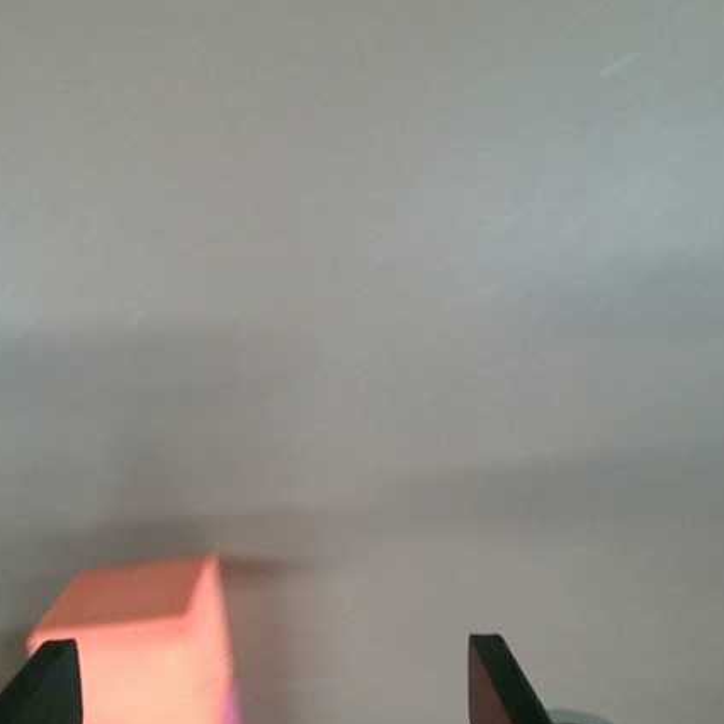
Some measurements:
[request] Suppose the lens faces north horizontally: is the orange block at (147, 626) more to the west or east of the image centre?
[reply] west
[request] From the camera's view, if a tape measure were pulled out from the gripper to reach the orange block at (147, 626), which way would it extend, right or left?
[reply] left
